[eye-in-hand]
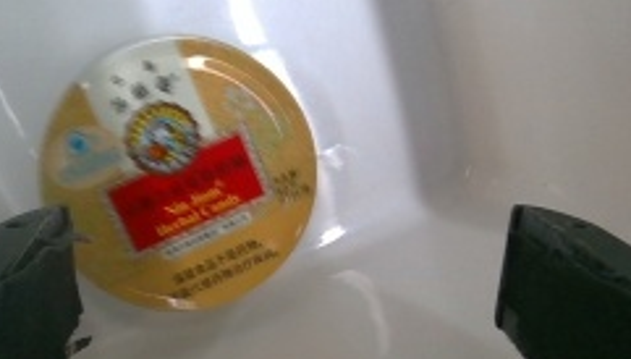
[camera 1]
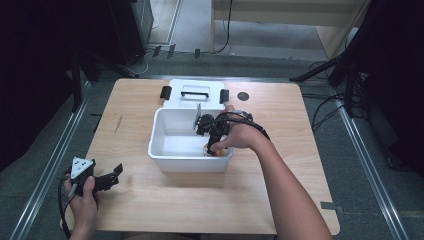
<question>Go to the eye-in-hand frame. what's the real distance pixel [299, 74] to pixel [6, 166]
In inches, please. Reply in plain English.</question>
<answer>Close to 3.4 inches.</answer>
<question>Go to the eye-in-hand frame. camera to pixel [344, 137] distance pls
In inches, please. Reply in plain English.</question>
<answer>Close to 7.0 inches.</answer>
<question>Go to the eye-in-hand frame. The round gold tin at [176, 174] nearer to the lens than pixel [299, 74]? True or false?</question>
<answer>true</answer>
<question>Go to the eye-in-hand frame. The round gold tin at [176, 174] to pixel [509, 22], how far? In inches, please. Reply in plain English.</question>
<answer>About 4.5 inches apart.</answer>
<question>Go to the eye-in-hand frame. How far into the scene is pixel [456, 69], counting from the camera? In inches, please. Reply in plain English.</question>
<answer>The camera is 7.3 inches from pixel [456, 69].</answer>
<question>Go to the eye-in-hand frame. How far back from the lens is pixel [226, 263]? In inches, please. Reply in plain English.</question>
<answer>5.7 inches from the camera.</answer>
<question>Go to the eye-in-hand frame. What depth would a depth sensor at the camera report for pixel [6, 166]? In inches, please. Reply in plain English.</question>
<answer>Roughly 5.8 inches from the viewpoint.</answer>
